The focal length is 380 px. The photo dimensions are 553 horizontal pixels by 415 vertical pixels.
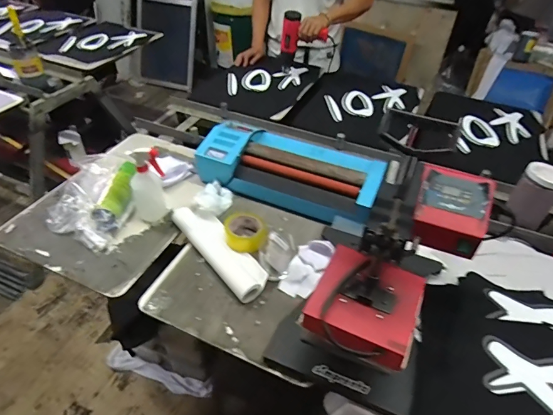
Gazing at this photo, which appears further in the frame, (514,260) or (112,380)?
(112,380)

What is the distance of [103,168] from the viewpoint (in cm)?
108.1

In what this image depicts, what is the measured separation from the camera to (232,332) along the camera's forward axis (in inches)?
30.15

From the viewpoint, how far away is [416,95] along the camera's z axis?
158.8 centimetres

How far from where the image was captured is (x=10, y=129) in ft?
6.649

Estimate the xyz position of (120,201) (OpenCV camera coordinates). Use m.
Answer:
(-0.405, -0.015, 0.977)

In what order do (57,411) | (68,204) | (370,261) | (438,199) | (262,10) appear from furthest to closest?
(262,10) > (57,411) > (68,204) > (438,199) > (370,261)

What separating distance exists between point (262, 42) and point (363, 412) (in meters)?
1.701

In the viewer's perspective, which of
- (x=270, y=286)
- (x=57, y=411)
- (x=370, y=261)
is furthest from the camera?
(x=57, y=411)

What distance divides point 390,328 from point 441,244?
0.613 feet

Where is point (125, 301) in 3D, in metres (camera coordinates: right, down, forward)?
(-0.459, 0.286, 1.144)

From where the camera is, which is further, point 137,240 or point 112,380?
point 112,380

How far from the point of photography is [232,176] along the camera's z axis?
3.385 ft

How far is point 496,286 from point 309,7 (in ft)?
4.547

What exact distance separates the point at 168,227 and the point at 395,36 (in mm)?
2036

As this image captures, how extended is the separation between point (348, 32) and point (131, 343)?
6.991 feet

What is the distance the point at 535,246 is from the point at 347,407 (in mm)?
677

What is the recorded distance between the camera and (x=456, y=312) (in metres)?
0.778

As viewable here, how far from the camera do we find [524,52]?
7.746ft

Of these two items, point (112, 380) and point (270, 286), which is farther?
point (112, 380)

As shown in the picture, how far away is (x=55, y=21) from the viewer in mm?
2043

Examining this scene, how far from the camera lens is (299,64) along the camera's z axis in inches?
69.22

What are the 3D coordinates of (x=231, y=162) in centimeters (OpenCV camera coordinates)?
(-12.2, -12.0, 101.4)
